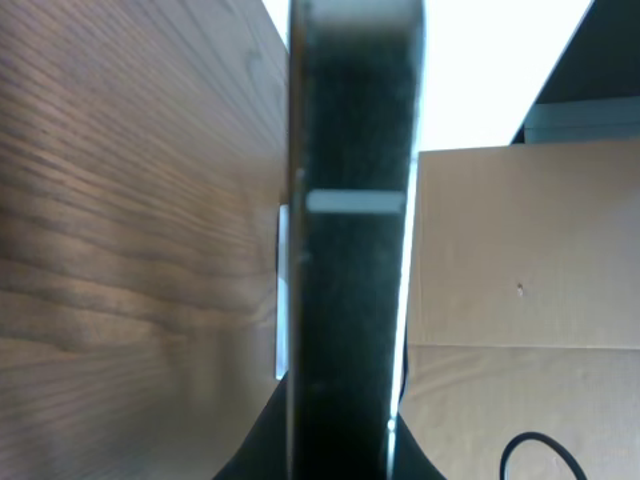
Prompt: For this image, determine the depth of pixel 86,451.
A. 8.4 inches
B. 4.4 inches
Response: A

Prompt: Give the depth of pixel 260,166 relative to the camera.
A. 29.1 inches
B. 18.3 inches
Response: B

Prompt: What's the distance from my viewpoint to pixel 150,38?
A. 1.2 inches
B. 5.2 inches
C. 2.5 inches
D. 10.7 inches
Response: D

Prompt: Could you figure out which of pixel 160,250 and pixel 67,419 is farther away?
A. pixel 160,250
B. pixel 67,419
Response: A

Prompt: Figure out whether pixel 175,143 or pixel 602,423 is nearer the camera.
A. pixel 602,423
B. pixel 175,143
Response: B

